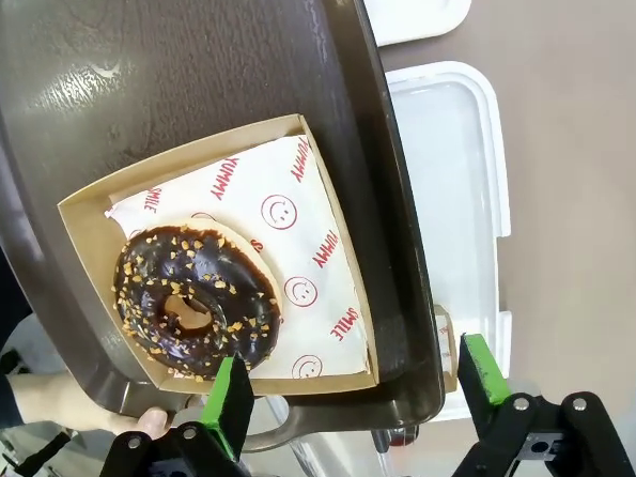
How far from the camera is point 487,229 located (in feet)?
1.24

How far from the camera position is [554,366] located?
45.2cm

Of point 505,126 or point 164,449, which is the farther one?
point 505,126

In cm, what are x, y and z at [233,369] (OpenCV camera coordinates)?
(-2.9, 4.4, 12.5)

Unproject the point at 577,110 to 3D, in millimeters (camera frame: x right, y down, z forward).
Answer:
(265, -131, 319)

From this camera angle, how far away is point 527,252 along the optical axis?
39.5cm

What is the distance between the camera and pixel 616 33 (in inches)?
10.71

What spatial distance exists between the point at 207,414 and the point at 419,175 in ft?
1.07

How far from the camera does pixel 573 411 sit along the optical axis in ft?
0.27

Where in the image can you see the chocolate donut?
(195, 301)

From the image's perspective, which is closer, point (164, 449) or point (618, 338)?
point (164, 449)

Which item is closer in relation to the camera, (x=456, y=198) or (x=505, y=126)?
(x=505, y=126)

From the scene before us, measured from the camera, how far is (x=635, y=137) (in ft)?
1.02

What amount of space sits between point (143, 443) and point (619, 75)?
471 millimetres

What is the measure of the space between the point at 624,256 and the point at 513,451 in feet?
1.45

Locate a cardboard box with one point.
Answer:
(329, 298)

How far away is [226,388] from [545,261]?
40.6cm

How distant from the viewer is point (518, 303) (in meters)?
0.42

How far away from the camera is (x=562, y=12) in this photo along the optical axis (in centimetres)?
28.0
